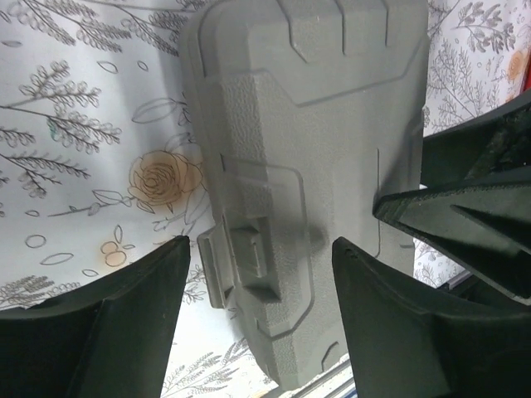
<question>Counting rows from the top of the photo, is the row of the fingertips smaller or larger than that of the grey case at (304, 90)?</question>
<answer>larger</answer>
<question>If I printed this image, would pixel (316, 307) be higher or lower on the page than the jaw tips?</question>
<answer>lower</answer>
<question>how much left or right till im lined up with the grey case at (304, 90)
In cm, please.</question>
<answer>right: 1.8 cm</answer>
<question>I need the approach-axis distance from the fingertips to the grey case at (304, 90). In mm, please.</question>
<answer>25 mm</answer>
